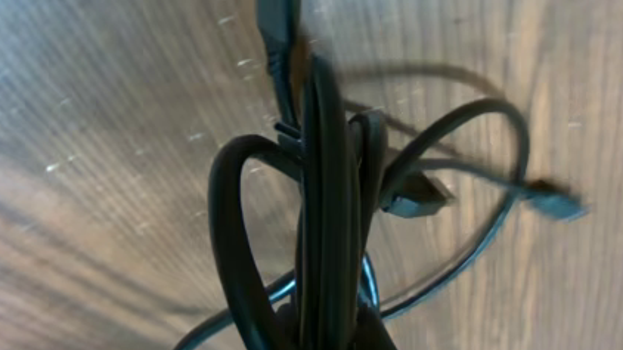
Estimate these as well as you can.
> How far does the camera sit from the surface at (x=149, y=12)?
12 cm
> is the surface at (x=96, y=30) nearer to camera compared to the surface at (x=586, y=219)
Yep
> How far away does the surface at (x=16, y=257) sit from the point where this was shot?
16 cm
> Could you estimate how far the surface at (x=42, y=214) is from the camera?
15 cm
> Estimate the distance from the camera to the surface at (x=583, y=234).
25 cm
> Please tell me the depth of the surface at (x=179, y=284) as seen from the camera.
19 cm
